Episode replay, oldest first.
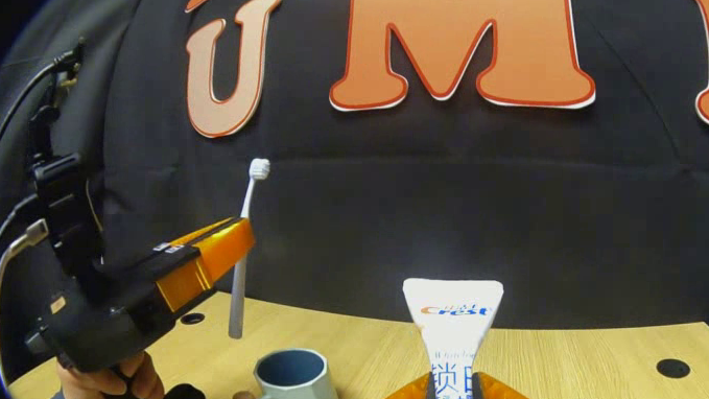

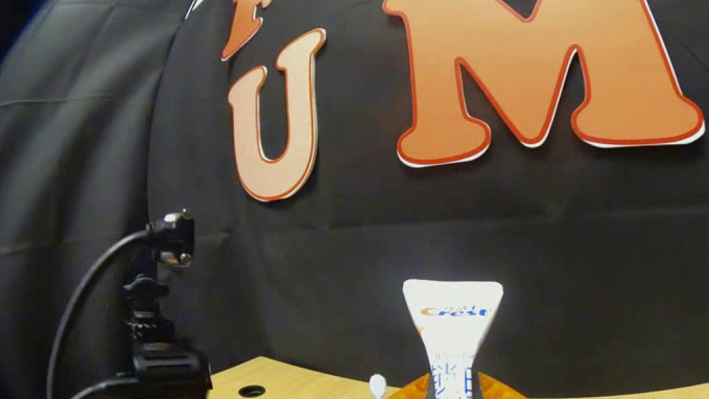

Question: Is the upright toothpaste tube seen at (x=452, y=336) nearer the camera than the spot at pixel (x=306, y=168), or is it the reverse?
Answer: the upright toothpaste tube seen at (x=452, y=336)

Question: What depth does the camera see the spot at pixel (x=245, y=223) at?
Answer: 649 mm

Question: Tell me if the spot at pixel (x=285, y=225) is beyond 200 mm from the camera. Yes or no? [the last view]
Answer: yes

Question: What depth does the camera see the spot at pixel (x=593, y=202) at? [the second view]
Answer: 276 mm

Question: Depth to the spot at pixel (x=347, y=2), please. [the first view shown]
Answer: 435 mm

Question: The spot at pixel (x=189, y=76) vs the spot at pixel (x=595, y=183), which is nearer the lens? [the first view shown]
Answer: the spot at pixel (x=595, y=183)

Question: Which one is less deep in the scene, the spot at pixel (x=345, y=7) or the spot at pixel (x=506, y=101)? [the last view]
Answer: the spot at pixel (x=506, y=101)

